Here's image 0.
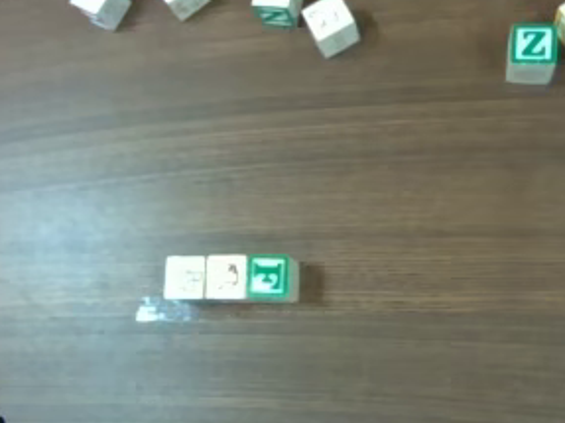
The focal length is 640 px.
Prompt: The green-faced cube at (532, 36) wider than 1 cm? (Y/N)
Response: Y

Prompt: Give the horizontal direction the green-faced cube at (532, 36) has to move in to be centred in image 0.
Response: left

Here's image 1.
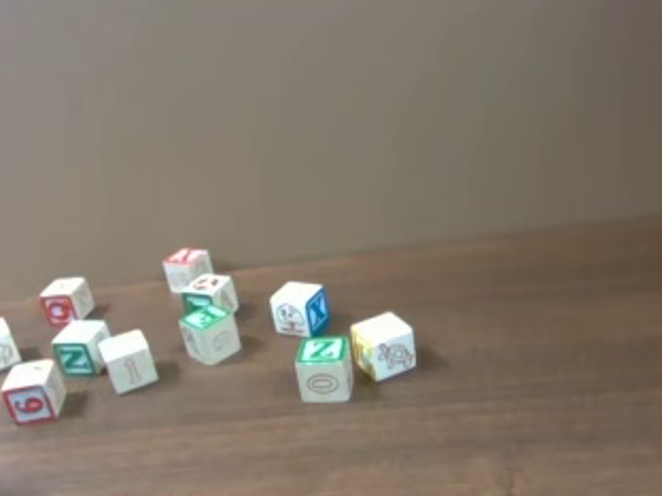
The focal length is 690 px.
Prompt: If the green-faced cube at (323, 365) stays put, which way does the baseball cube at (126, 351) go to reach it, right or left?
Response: right

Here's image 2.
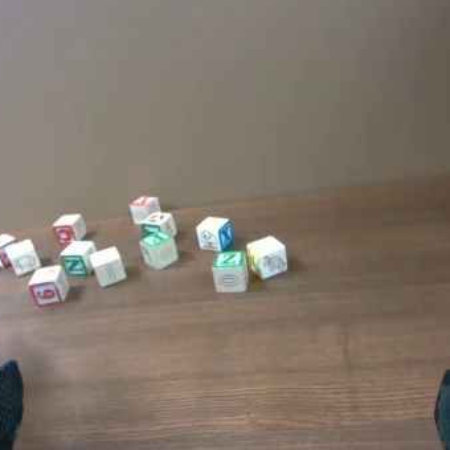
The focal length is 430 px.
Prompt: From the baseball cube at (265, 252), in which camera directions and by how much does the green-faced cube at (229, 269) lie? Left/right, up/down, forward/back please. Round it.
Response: 4 cm left, 2 cm down, 1 cm back

